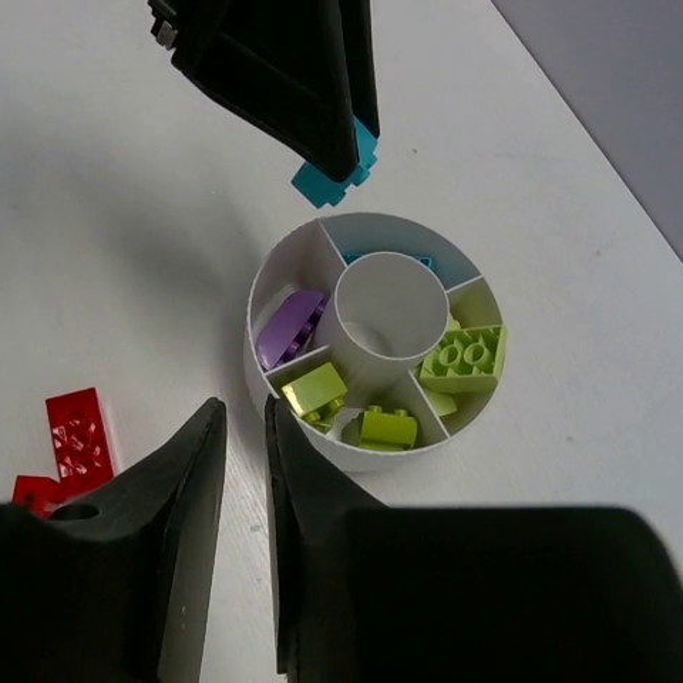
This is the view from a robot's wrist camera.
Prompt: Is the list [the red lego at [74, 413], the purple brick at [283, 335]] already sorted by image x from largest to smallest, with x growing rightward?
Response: no

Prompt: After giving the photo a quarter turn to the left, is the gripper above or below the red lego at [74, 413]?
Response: above

